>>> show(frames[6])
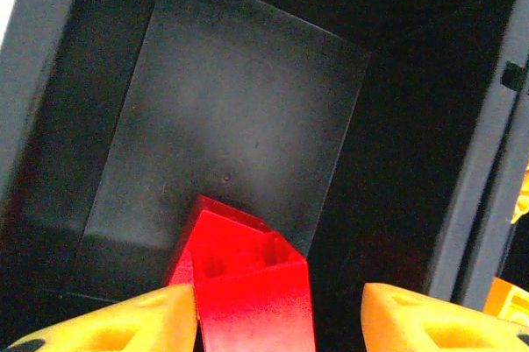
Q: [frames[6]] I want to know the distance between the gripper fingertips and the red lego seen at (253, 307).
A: 1.0 centimetres.
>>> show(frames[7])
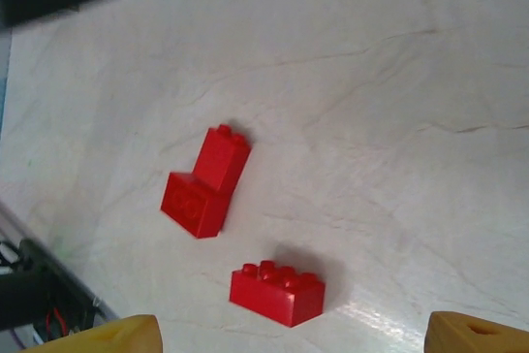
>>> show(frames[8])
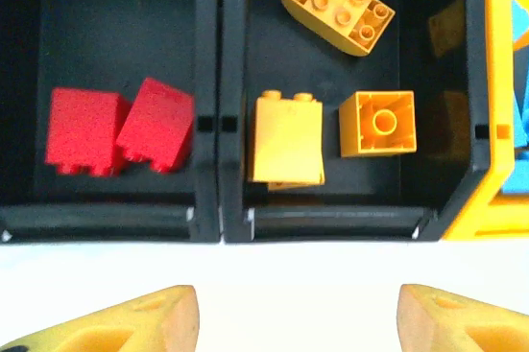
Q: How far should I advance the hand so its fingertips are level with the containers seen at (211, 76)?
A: 8.8 centimetres.
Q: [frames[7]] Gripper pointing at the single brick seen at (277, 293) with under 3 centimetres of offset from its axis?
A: No.
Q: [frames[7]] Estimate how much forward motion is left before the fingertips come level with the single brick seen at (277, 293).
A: 9.4 centimetres.
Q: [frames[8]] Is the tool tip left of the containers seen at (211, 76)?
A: No.
